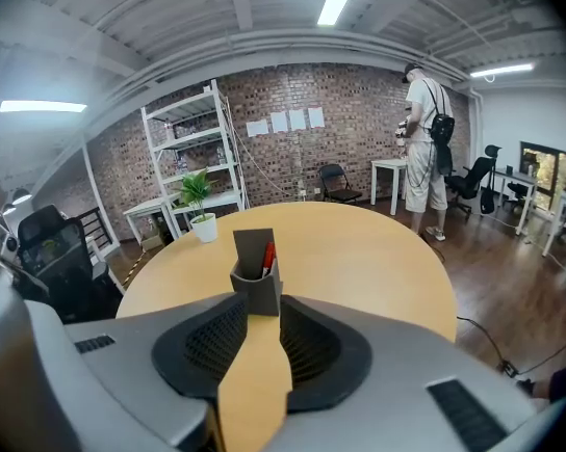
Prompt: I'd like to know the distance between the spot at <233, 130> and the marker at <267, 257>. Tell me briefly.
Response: Somewhere around 2.33 m.

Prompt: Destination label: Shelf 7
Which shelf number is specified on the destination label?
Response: The destination label specifies shelf number 7.

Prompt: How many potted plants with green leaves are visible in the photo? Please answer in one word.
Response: One

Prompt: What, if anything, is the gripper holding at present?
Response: The gripper does not appear to be holding anything, as its jaws are open with a gap between them.

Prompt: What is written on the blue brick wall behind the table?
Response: The brick wall is not blue; it is a mix of reddish-brown and grey tones.

